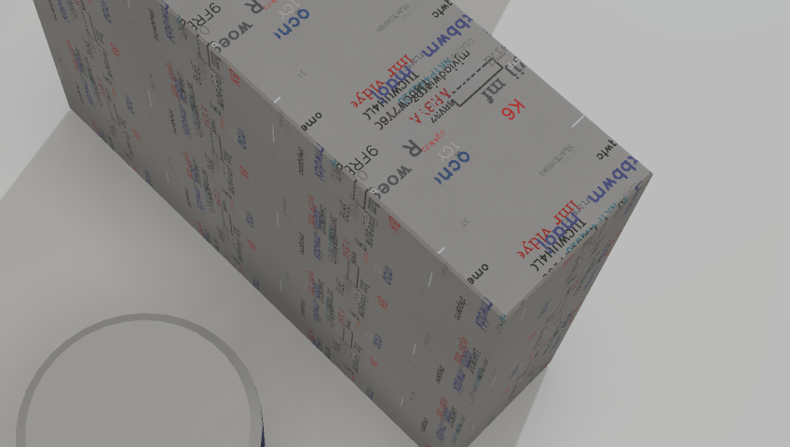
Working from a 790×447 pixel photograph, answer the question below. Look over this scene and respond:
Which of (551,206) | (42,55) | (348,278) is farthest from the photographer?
(42,55)

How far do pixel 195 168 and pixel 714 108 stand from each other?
0.751 ft

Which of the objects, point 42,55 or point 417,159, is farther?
point 42,55

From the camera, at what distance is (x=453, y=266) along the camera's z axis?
0.35m

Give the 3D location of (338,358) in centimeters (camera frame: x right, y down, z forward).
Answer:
(-2.1, 5.1, 50.8)

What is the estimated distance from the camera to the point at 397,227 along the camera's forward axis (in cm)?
36.1

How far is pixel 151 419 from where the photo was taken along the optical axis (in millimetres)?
472

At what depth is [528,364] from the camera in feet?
1.54

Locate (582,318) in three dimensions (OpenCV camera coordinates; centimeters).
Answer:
(7.3, 3.7, 53.3)

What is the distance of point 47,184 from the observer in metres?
0.54

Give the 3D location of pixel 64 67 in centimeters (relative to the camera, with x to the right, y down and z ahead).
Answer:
(-12.5, -5.9, 51.4)

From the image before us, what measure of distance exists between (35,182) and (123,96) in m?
0.08

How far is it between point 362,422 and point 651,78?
193mm

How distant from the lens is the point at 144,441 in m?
0.47

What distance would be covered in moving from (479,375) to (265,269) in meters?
0.13

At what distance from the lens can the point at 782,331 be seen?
1.758 feet

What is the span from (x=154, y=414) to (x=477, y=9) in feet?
0.75

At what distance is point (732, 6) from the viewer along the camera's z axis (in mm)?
594

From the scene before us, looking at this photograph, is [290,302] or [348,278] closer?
[348,278]

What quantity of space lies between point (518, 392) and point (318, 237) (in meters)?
0.13

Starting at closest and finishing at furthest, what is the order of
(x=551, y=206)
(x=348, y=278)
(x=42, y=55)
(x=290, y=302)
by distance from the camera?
(x=551, y=206), (x=348, y=278), (x=290, y=302), (x=42, y=55)

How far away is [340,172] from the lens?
365 mm

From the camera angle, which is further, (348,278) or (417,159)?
(348,278)
